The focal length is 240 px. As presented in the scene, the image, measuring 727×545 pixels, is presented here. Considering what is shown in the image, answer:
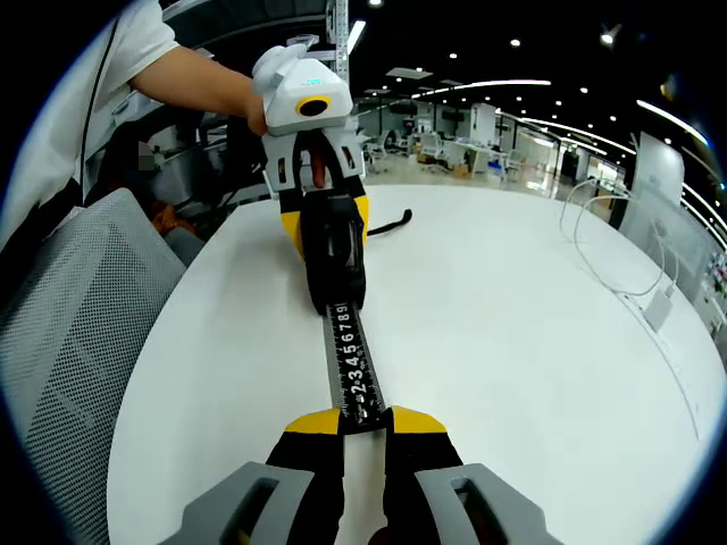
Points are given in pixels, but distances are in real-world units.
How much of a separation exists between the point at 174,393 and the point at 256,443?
0.267ft

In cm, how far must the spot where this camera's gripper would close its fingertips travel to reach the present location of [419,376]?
3.6

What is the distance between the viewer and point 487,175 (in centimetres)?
381.2

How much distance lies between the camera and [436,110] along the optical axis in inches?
170.91

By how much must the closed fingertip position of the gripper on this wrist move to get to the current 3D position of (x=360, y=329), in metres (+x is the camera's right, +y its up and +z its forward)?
(-0.009, 0.034, 0.034)

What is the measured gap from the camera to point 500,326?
17.6 cm

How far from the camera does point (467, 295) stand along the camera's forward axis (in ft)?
0.678

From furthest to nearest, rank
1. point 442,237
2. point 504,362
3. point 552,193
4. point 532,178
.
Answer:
1. point 532,178
2. point 552,193
3. point 442,237
4. point 504,362

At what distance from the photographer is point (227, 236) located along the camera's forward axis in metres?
0.339

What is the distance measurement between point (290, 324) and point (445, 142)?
4921mm

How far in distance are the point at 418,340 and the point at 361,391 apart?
2.54 inches

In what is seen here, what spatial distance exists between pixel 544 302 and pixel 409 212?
8.88 inches

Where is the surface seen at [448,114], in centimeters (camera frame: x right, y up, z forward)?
(189.6, 410.8, 432.4)

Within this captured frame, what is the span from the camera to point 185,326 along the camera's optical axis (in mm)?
179

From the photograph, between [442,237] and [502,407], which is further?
[442,237]

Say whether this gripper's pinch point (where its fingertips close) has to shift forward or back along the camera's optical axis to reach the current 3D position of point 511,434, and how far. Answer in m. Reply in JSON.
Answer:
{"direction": "back", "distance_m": 0.020}

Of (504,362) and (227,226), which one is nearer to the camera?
(504,362)

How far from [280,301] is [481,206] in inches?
16.04

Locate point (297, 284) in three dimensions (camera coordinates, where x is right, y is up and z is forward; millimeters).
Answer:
(-69, 4, 228)

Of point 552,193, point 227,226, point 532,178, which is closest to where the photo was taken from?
point 227,226

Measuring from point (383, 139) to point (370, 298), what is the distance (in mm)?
5522

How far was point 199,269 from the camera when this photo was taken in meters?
0.263

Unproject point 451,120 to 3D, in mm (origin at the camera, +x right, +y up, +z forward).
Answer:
(1980, 3955, 4401)

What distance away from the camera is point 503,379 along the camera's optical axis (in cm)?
13.7

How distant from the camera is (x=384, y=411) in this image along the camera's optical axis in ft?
0.371

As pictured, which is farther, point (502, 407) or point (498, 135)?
point (498, 135)

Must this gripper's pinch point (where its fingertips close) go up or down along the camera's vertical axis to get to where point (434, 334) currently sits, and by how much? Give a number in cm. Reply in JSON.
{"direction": "up", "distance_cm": 2.7}
